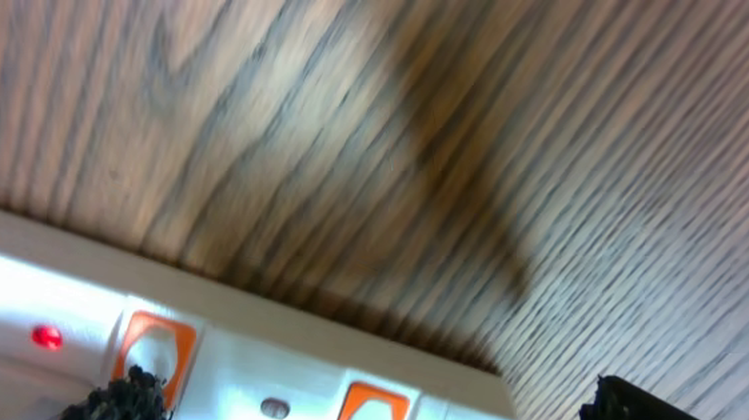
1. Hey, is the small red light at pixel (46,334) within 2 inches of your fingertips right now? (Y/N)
N
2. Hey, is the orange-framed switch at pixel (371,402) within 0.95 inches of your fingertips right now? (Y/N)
Y
